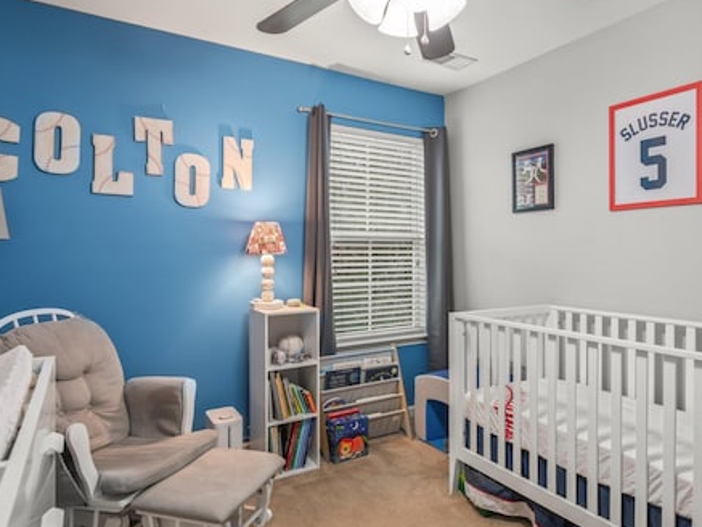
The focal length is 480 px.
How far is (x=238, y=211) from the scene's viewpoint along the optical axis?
9.65ft

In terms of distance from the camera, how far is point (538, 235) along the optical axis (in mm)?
2961

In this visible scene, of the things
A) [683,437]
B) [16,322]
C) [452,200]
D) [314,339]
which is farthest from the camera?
[452,200]

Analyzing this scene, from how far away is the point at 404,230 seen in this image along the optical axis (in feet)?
11.8

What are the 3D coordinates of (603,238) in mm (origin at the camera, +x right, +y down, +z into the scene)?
(1395, -139, 2582)

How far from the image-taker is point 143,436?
89.2 inches

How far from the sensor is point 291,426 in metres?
2.80

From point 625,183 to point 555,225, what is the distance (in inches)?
19.4

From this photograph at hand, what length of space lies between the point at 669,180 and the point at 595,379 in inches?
45.4

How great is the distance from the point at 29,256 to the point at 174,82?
1172 millimetres

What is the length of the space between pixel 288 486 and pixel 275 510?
0.81 feet

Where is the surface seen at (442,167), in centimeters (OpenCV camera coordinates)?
(69, -71, 352)

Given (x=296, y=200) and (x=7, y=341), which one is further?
(x=296, y=200)

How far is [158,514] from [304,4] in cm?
185

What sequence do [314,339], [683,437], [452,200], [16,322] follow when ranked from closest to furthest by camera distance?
[683,437] < [16,322] < [314,339] < [452,200]

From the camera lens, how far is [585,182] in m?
2.67

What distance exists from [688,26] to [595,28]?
18.8 inches

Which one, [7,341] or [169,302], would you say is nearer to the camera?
[7,341]

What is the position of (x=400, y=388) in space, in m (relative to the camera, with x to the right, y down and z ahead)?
(0.35, 0.85, 3.31)

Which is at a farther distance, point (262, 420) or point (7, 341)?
point (262, 420)

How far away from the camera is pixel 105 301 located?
2597mm

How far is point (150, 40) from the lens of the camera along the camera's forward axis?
8.77 ft

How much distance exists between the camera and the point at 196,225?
2825 mm
